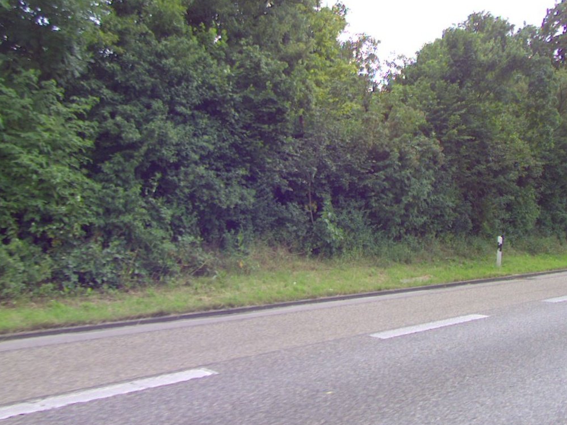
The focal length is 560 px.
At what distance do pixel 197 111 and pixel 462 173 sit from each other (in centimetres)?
1224

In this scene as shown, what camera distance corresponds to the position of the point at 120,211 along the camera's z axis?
11.7m

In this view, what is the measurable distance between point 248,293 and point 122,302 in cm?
244

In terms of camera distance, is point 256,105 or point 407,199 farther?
point 407,199

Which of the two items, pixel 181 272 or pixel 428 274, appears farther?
pixel 428 274

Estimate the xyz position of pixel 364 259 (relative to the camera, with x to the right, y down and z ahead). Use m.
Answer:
(2.40, 1.34, 16.97)

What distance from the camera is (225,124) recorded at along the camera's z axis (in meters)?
14.6

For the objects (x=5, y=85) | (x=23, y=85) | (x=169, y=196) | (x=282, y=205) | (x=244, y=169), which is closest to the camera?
(x=5, y=85)

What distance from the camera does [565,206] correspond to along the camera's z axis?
29.7 metres

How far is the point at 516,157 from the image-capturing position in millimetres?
23801

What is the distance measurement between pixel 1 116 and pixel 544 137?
20696mm

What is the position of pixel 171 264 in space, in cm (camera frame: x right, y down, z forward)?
(-238, 106, 1175)

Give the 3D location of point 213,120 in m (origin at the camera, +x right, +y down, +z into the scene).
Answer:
(-1.81, -2.26, 14.41)

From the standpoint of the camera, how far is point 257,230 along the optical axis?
51.3 feet

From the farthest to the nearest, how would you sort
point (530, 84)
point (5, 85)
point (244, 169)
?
point (530, 84), point (244, 169), point (5, 85)

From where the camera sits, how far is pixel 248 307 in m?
10.1

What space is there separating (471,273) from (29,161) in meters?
12.0

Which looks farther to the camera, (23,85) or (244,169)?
(244,169)

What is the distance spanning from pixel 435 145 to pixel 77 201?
12.9 metres

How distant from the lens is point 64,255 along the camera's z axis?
10381 mm

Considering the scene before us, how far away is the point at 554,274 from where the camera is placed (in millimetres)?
18818

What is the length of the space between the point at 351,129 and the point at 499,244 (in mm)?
7978

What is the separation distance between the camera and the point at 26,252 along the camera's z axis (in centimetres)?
1017
